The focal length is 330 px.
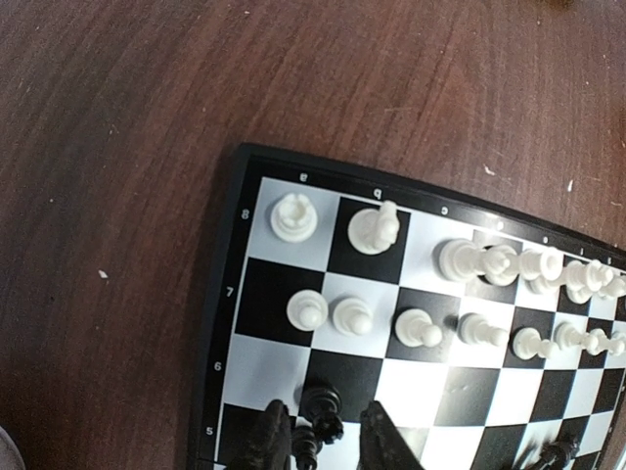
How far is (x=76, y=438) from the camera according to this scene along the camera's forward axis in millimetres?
127

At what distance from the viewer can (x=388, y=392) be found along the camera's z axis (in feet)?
0.43

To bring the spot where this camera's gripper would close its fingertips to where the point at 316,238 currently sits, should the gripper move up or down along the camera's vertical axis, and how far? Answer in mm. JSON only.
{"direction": "up", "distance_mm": 55}

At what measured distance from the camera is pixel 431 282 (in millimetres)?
136

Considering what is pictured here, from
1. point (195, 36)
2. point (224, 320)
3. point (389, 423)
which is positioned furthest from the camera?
point (195, 36)

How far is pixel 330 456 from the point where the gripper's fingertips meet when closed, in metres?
0.05

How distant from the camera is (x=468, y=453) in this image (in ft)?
0.44

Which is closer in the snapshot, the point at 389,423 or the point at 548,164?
the point at 389,423

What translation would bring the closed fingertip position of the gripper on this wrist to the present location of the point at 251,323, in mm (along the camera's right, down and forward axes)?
(-29, -21, 34)

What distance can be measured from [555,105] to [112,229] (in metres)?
0.28

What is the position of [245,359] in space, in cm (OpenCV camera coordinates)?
(-3.1, 4.7, 12.6)

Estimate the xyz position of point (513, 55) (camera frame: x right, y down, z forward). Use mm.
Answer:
(128, -126, 170)

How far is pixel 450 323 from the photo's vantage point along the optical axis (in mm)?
136

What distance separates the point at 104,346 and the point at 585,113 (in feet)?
1.11

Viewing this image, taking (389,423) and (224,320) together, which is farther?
(224,320)

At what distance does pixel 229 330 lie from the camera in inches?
4.97

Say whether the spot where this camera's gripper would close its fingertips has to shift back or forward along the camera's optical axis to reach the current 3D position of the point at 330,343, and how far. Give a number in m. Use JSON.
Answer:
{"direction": "forward", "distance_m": 0.037}

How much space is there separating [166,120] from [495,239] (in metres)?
0.17

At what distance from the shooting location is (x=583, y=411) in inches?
5.67

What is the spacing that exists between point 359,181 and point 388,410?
0.10 metres

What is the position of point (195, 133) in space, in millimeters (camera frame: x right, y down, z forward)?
(-61, -53, 145)

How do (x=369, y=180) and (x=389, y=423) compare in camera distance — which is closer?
(x=389, y=423)

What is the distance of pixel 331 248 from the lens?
0.13 metres

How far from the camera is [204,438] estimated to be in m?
0.12

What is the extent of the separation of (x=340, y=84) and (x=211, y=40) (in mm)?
75

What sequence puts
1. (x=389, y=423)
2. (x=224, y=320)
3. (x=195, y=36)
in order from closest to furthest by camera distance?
(x=389, y=423)
(x=224, y=320)
(x=195, y=36)

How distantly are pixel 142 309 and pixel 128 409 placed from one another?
5.5cm
